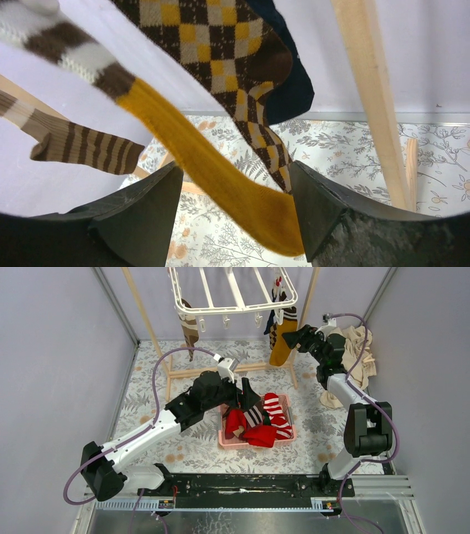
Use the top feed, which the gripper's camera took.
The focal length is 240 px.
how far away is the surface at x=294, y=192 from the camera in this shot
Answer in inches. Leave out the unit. 5.4
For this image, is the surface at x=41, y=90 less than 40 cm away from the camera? no
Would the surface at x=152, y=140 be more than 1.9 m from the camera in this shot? no
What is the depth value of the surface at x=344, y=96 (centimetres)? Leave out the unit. 45.6
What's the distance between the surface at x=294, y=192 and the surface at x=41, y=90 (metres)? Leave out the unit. 0.813
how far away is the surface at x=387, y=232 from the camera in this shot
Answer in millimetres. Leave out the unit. 52
